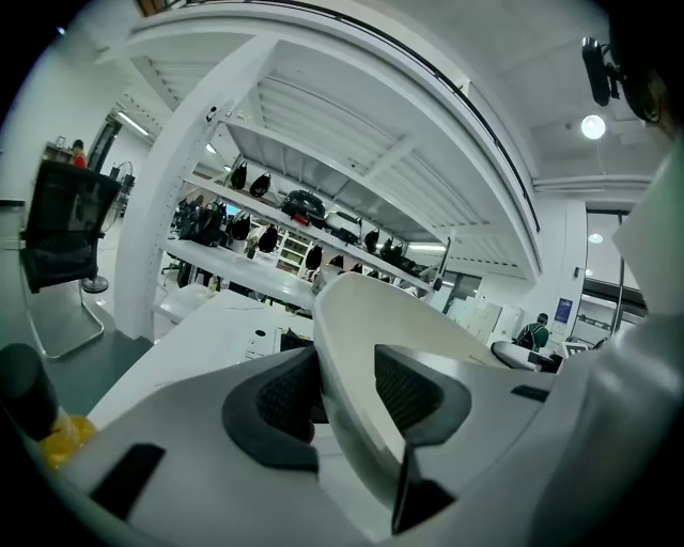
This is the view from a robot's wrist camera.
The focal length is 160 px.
1. Depth to the point at x=369, y=202, please. No need to be exact.
1.3 metres
2. Tell me if the point at x=421, y=171 is farther away than the point at x=446, y=203. Answer yes or no.
no
3. Judging from the image, how far is the point at x=421, y=171 from the point at x=373, y=176? No need to be exact.
0.7 metres
4. From this vantage point, how far off is the point at x=258, y=134? No need to be exact.
0.7 metres
